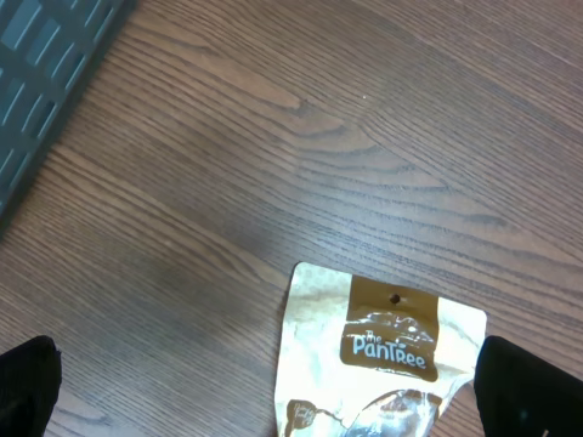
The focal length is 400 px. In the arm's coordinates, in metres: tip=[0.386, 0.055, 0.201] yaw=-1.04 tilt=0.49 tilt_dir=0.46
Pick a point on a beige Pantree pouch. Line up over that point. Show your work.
Beige Pantree pouch: pixel (383, 341)
Spot straight below the gripper: (247, 272)
Offset right in the picture ≈ 0.097 m
Offset up in the picture ≈ -0.046 m
Picture right, in the arm's axes = (cos(yaw), sin(yaw)) = (cos(-1.04), sin(-1.04)) = (0.506, -0.862)
Picture up, in the arm's axes = (-sin(yaw), cos(yaw)) = (0.862, 0.506)
Move = offset right * picture right + offset up * picture up = 0.097 * (0.506, -0.862) + (-0.046) * (0.862, 0.506) = (0.009, -0.107) m
New position = tip + move = (0.386, 0.055) + (0.009, -0.107) = (0.395, -0.052) m
Length of the move = sqrt(0.009^2 + (-0.107)^2) = 0.107 m
Lined up to begin with (within 0.02 m)? 0.107 >= 0.02, so no
